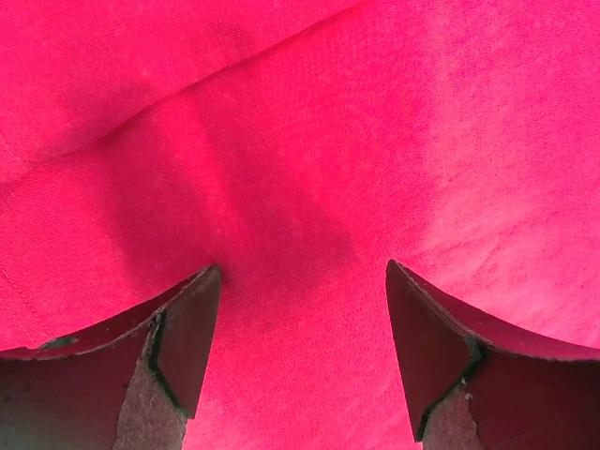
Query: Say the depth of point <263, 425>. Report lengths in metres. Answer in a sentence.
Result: The camera is 0.182 metres from point <263, 425>.
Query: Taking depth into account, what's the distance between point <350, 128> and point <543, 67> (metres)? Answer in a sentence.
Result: It comes to 0.085 metres.
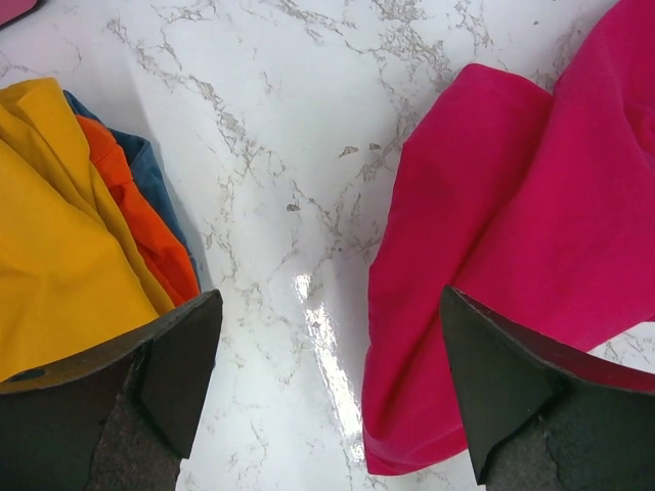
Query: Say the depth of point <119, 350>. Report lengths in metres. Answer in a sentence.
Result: The camera is 0.088 metres from point <119, 350>.
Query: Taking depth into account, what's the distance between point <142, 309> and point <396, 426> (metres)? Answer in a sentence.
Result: It comes to 0.171 metres.
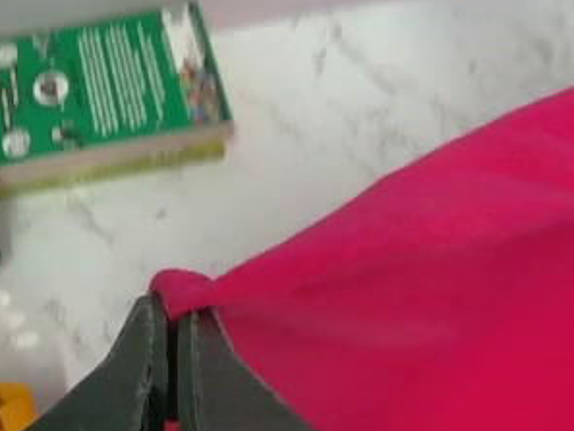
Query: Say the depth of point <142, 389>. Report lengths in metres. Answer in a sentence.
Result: The camera is 0.093 metres from point <142, 389>.
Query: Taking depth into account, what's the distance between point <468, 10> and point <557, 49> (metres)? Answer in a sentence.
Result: It comes to 0.085 metres.
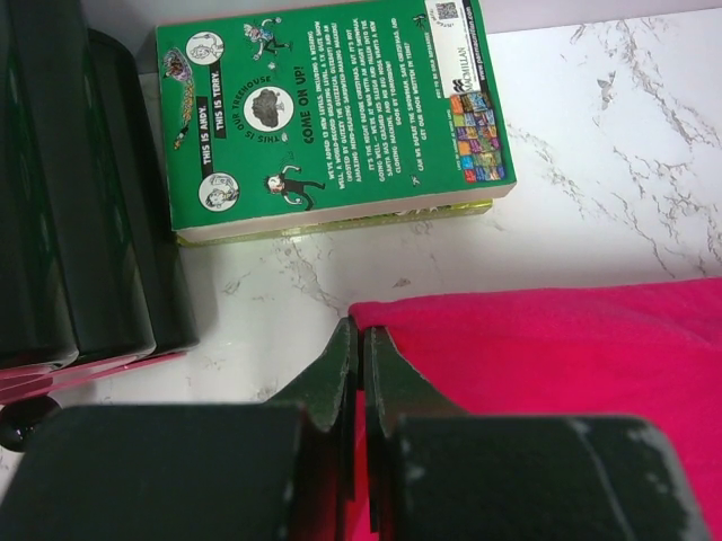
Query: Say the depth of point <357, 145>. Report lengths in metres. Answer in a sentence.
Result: The camera is 0.252 metres from point <357, 145>.
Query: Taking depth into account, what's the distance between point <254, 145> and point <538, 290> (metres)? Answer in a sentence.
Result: It comes to 0.174 metres.
